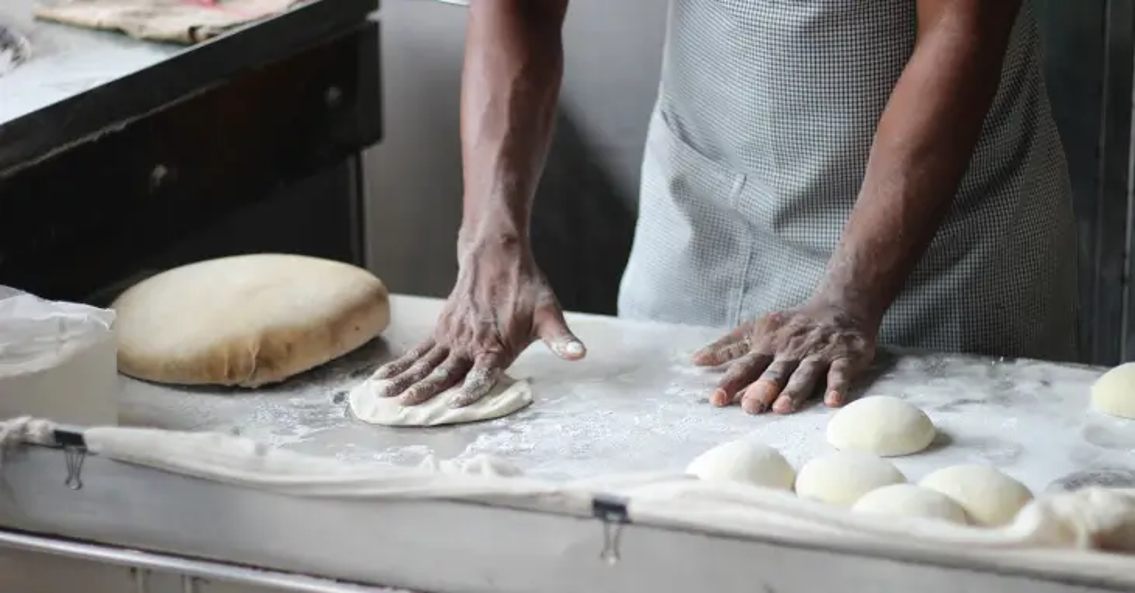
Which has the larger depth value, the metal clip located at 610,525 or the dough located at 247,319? The dough
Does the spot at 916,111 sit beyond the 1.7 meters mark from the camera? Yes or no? Yes
